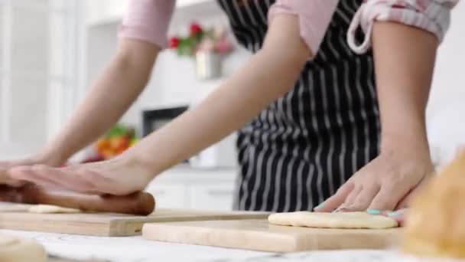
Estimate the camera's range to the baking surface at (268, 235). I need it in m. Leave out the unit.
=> 1.21
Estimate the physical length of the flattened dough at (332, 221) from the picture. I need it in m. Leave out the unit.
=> 0.16
